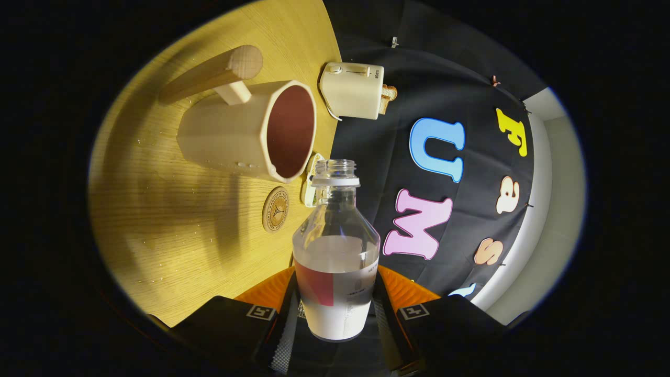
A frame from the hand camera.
**Give me the range from the camera to point (341,102). Reply in plain English.**
16.5 inches or so.

**Depth to point (255,224), please. Reply in plain English.**
Looks like 9.0 inches.

**How far away from the viewer does point (248,158) sit? Reply in plain English.**
Maybe 3.0 inches.

